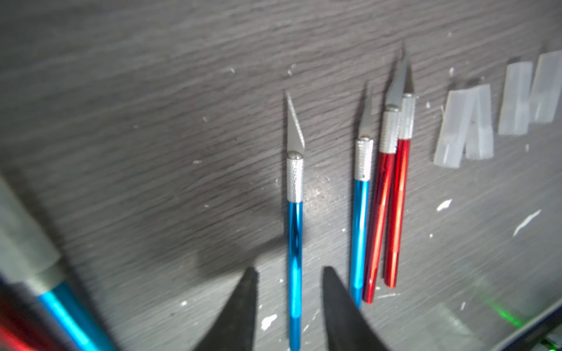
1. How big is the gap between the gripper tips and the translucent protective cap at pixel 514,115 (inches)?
6.5 inches
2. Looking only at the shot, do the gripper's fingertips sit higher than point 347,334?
yes
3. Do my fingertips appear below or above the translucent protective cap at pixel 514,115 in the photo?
below
